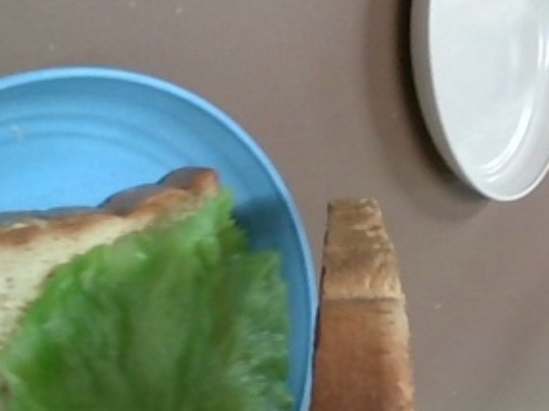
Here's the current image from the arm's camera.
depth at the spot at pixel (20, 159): 24.7 cm
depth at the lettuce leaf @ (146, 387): 24.2 cm
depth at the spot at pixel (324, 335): 14.1 cm
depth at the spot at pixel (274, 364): 29.4 cm
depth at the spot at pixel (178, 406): 24.8 cm
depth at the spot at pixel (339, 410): 12.9 cm
